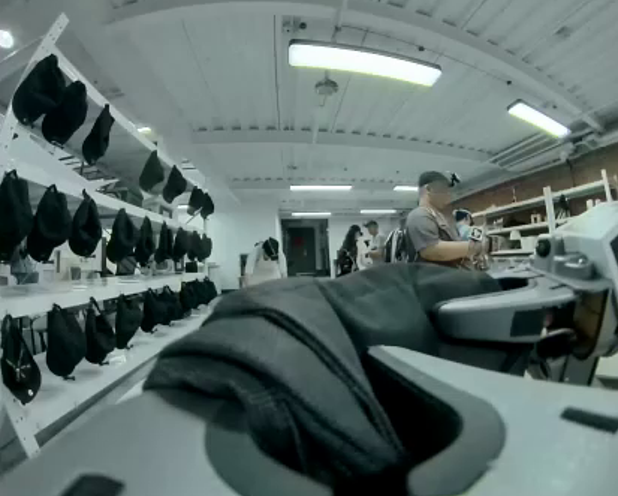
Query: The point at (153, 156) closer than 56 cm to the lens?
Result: No.
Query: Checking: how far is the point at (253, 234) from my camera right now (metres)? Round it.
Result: Approx. 5.08 m.
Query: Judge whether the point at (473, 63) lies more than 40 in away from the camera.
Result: Yes.
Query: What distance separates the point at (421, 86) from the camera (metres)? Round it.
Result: Approx. 1.88 m.
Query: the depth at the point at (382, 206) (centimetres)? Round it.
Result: Approx. 453 cm.
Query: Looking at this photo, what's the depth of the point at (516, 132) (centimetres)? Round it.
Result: Approx. 233 cm.
